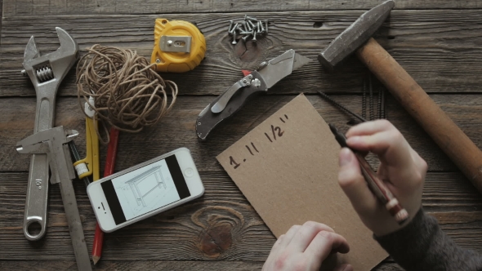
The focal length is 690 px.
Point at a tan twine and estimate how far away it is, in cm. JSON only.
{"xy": [122, 89], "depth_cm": 75.5}
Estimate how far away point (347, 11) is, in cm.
80.7
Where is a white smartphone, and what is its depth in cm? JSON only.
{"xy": [145, 189], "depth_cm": 79.2}
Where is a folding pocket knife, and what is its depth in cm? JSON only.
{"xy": [247, 90], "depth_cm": 78.7}
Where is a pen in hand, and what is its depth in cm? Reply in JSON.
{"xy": [375, 182], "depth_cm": 61.7}
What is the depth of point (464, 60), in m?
0.793
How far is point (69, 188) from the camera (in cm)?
79.1
